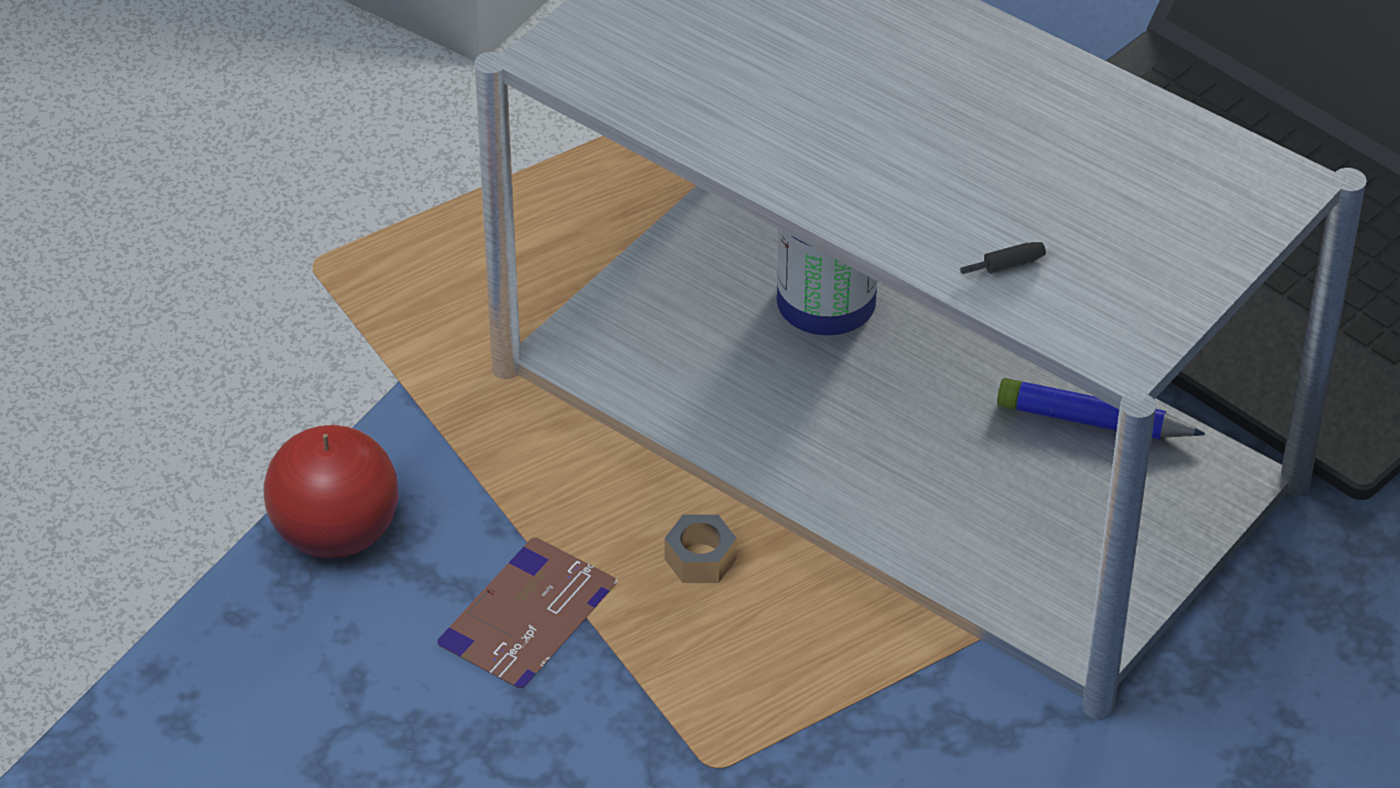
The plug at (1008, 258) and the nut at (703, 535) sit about 0.26 meters from each other.
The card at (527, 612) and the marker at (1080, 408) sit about 0.31 meters from each other.
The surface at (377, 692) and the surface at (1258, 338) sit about 0.52 meters from each other.
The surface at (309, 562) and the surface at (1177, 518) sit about 0.45 meters from each other.
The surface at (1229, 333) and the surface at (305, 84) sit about 1.42 meters from each other.
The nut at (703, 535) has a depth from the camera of 1.90 meters.
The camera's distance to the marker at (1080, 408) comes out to 1.94 meters.
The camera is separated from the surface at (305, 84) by 3.24 meters.
